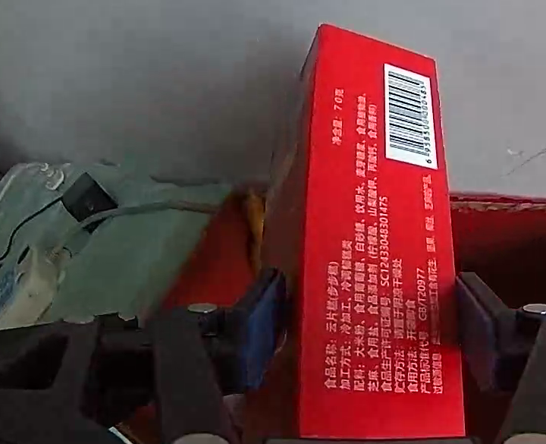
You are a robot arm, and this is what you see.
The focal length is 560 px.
For the spot at pixel (24, 274) versus the spot at pixel (487, 253), closer to the camera is the spot at pixel (487, 253).
Seen from the camera, of the spot at pixel (141, 124) and the spot at pixel (415, 348) the further one is the spot at pixel (141, 124).
The spot at pixel (384, 117) lies at roughly 15 cm from the camera.
The depth of the spot at pixel (142, 180) is 55 cm.
Looking through the camera, the spot at pixel (172, 207) is about 48 cm away.
